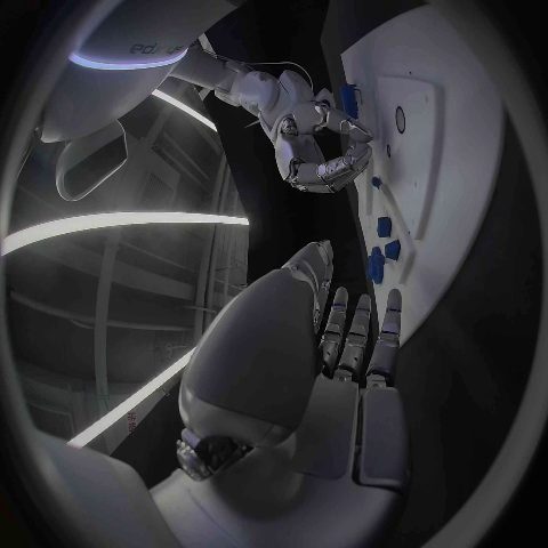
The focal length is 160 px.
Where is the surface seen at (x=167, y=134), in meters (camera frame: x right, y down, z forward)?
(-1.841, -1.879, 1.804)

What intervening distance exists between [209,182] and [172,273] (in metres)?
1.650

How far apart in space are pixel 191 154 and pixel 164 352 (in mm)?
2981

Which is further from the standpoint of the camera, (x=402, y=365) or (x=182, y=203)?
(x=182, y=203)

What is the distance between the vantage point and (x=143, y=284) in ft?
5.635

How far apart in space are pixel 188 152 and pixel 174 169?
1.563ft

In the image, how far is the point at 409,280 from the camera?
0.143 meters

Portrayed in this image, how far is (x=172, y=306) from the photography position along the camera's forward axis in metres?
2.346

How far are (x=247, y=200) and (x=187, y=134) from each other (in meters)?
2.244

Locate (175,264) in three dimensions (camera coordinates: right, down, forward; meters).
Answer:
(-1.758, -0.130, 2.339)

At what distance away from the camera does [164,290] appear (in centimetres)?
207.2

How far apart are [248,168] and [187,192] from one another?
1800 mm

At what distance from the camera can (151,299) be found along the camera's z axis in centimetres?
195.2

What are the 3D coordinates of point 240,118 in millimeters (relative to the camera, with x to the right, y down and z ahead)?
(-349, -1193, 1173)

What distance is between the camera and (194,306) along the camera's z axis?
2.586 meters

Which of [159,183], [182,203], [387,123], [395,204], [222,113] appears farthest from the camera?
[182,203]

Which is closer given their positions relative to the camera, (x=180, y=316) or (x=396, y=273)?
(x=396, y=273)

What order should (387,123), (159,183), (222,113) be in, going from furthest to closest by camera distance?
1. (159,183)
2. (222,113)
3. (387,123)

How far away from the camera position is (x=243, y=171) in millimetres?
1330

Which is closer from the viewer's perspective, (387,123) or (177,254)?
(387,123)

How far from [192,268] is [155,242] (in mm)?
846

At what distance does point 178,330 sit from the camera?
2.453m

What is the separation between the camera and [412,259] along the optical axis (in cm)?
12.9
